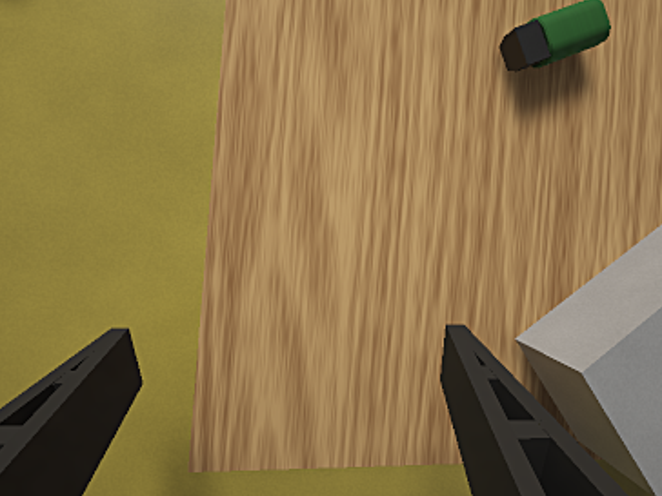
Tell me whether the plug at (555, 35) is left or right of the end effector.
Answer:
The answer is right.
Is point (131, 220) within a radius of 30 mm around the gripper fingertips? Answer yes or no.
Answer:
No
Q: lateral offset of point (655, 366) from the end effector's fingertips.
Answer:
It comes to 10.1 cm right.
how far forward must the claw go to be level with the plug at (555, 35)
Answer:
6.5 cm or so.
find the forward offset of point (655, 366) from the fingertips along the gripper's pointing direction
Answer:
Approx. 1.5 cm.
